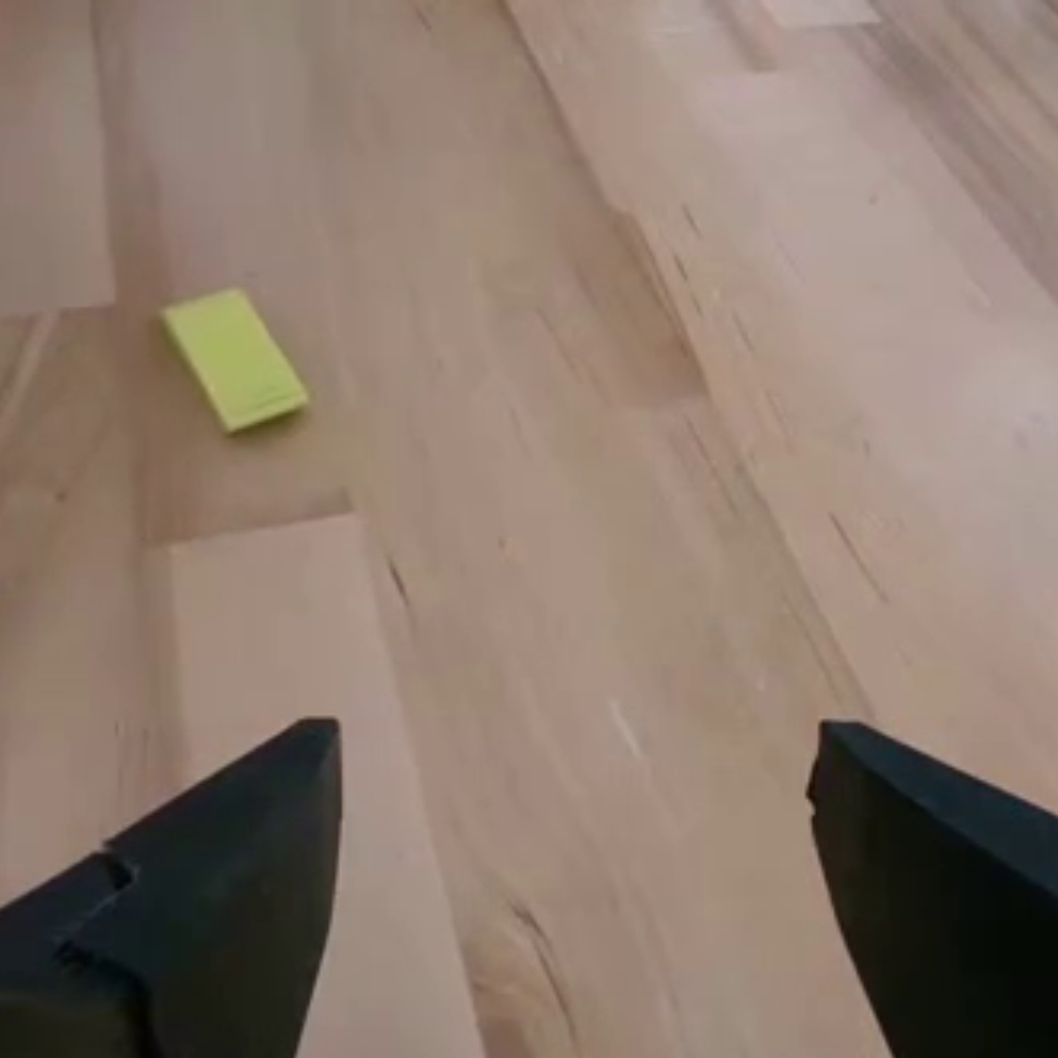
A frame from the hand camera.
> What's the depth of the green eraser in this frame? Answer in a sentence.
The camera is separated from the green eraser by 10.0 inches.
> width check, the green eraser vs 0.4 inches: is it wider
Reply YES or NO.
YES
